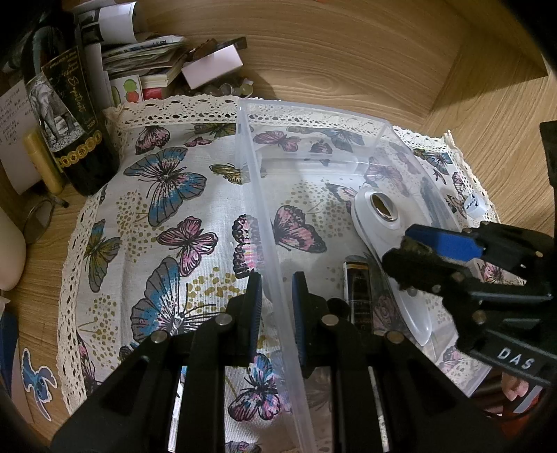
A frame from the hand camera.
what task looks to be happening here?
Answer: Handling items in a clear bin
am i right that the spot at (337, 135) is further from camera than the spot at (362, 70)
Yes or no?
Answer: no
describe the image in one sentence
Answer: A black gripper reaches into a clear plastic bin holding a few small items, set on a butterfly-print cloth with lace trim on a wooden table.
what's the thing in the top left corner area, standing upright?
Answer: It's a black bottle or canister with a picture and gold trim on it.
